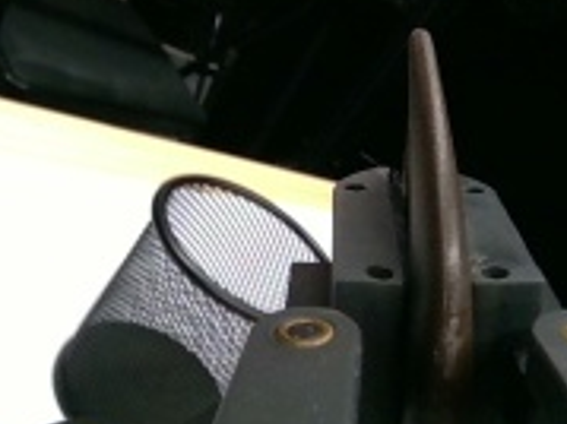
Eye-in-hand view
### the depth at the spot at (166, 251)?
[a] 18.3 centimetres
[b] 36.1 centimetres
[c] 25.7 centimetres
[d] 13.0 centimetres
[c] 25.7 centimetres

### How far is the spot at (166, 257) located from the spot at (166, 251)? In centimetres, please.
0.3 centimetres

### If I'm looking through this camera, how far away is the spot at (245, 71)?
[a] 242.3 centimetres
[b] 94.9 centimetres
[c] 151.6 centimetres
[c] 151.6 centimetres

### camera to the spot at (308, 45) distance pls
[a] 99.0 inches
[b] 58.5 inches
[b] 58.5 inches

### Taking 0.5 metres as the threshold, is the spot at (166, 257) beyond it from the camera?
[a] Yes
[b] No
[b] No

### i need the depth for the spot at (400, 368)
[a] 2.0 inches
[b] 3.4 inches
[b] 3.4 inches

